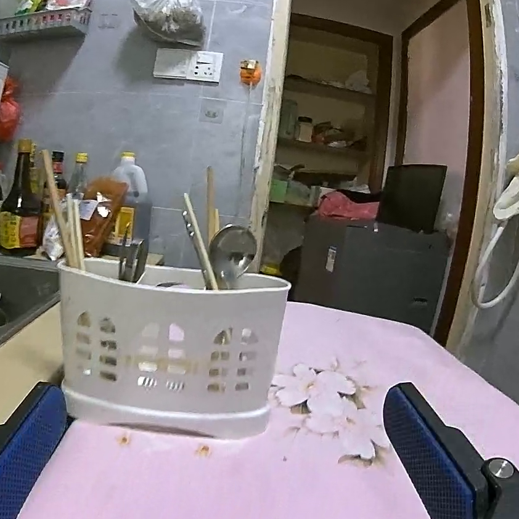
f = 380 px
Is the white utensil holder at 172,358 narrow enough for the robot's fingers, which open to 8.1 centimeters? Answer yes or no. no
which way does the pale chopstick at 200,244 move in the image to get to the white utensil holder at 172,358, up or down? down
